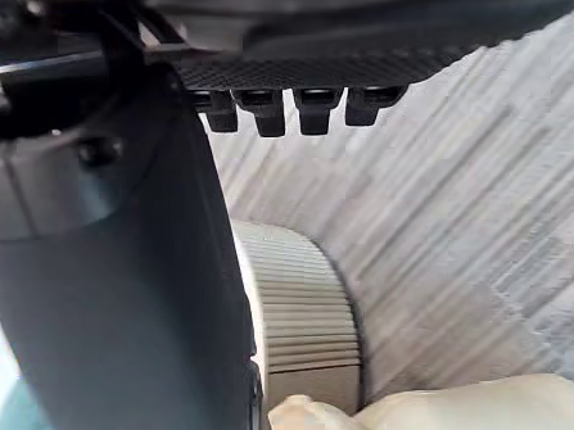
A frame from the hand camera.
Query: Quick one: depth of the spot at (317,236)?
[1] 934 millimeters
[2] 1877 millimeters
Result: 1
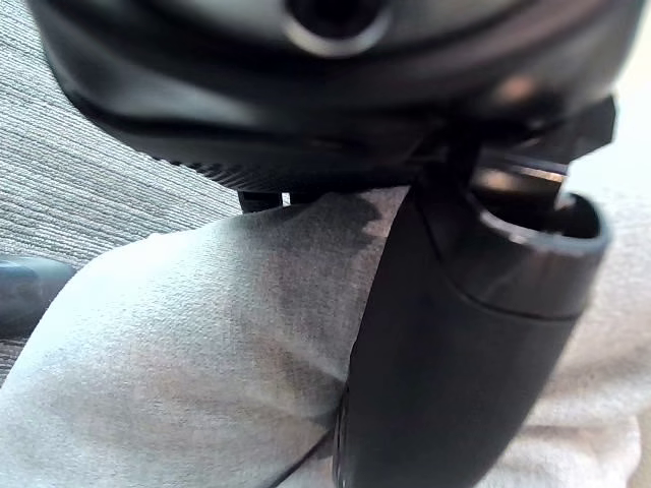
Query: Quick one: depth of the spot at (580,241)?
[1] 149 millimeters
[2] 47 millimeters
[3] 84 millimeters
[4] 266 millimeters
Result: 2
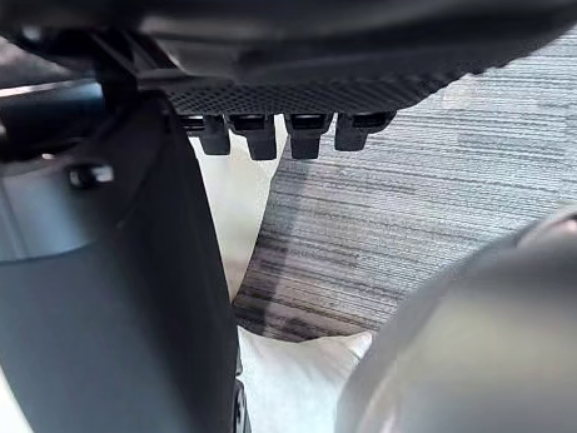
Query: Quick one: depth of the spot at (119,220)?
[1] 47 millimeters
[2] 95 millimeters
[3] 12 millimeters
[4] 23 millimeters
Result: 1
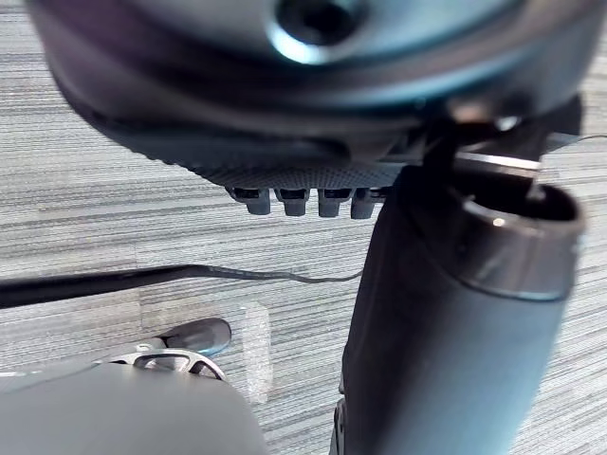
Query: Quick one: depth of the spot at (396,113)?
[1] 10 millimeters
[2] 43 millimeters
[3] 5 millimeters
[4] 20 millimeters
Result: 2
